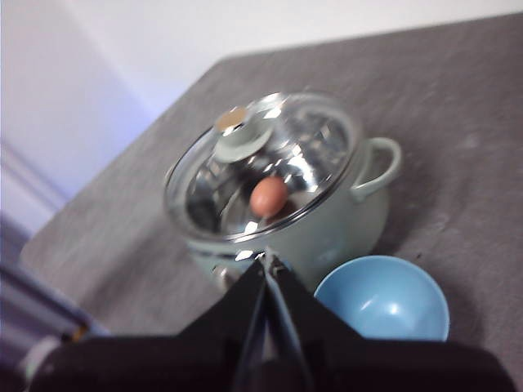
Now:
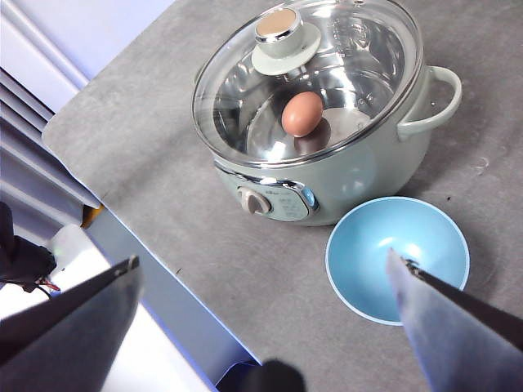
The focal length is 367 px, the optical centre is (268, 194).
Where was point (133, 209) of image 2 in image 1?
[112, 313]
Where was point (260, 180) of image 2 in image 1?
[235, 256]
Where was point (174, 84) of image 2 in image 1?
[151, 192]
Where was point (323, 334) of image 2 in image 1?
out of view
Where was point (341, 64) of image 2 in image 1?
[298, 154]
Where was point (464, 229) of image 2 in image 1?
[440, 282]
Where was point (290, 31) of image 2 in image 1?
[243, 123]
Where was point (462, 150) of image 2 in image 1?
[420, 211]
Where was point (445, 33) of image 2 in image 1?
[385, 118]
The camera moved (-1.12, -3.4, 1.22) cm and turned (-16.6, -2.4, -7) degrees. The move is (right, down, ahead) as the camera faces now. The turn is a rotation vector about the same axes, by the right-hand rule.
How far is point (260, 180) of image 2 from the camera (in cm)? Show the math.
In image 1: (235, 256)
Lens distortion: small
Corrected for the turn = (235, 256) rotated by (16.6, 2.4, 7) degrees = (250, 146)
Shift in y = 146 - 180 = -34 px
Pixels from centre = 146 - 194 = -48 px
Depth = (focal length * move down - pixels from centre * move ahead) / shift = (367 * (-3.4) - (-48) * 1.22) / (-34) = (-1247.8 - (-58.56)) / (-34) = -1189.24 / (-34) = 35.0 cm
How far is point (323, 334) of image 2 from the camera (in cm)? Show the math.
In image 1: out of view, so can't triangulate
Depth: about 36.9 cm
